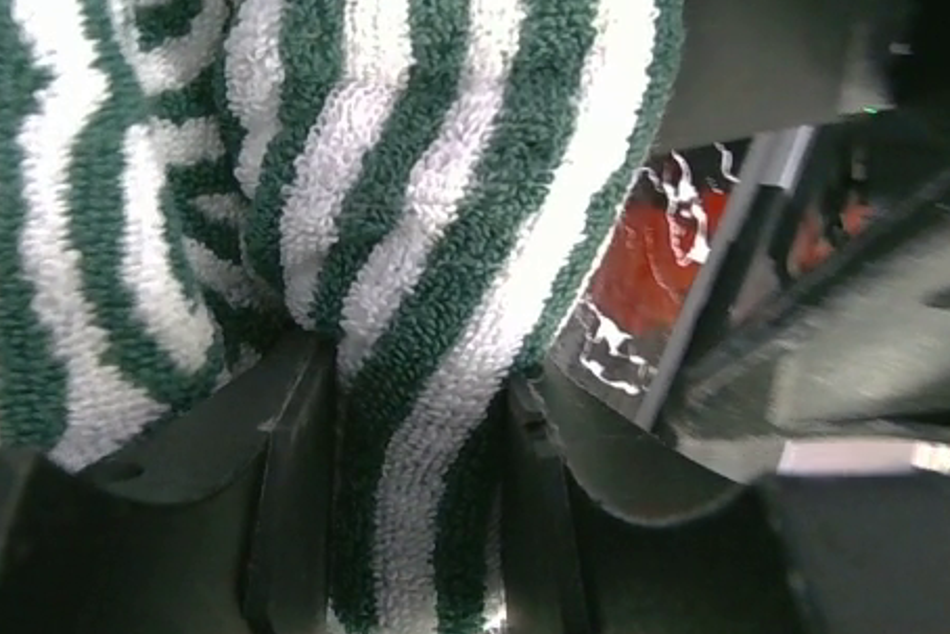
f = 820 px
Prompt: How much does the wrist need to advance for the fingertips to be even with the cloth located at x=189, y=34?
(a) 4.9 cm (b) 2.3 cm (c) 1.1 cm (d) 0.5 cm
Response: b

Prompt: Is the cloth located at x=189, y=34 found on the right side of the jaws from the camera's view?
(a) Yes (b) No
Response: b

